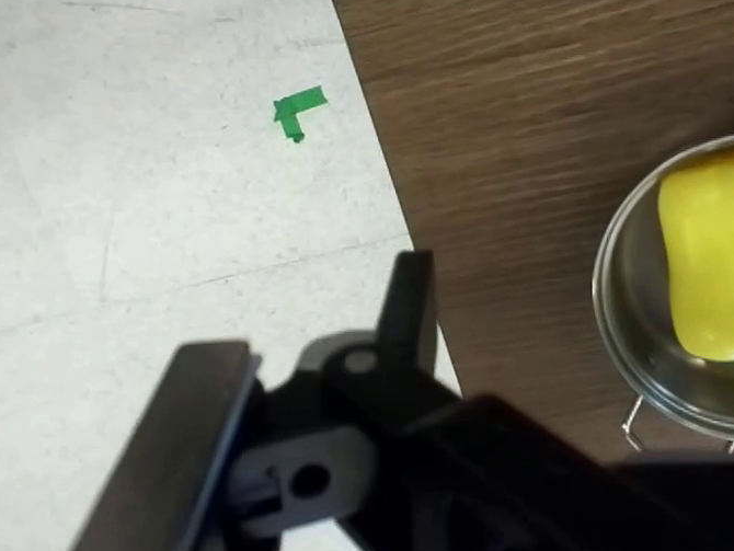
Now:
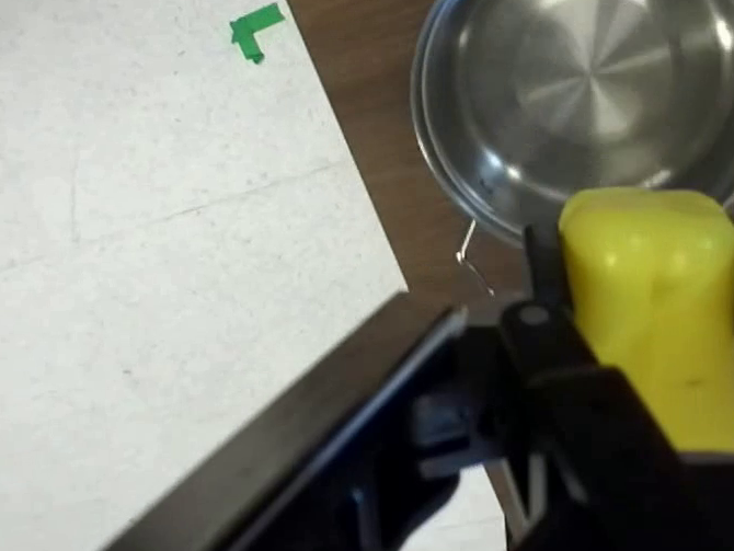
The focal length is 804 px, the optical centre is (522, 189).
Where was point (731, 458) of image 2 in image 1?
on the gripper
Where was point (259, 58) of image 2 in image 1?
[299, 137]
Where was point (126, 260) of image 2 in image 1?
[151, 322]
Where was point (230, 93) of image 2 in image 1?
[268, 169]
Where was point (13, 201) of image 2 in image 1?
[46, 257]
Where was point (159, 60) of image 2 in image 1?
[202, 132]
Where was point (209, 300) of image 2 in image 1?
hidden
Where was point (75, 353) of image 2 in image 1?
[90, 410]
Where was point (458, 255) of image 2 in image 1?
hidden
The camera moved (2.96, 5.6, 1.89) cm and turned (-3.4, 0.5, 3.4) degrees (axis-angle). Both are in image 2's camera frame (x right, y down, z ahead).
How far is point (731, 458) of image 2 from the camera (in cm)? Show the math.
In image 1: it moves with the camera, so can't triangulate
Estimated depth ≈ 9.7 cm
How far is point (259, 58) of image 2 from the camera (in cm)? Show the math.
In image 1: (299, 137)
Lens distortion: small
Without the rotation = (299, 137) rotated by (3.4, -0.5, -3.4) degrees = (286, 102)
Disparity in y = 102 − 58 = 44 px
Pixels from centre = 102 − 189 = -87 px
Depth = (focal length × move down − pixels from centre × move ahead) / disparity = (804 × 5.6 − (-87) × 1.89) / 44 = (4502.4 − (-164.43)) / 44 = 4666.83 / 44 = 106.1 cm
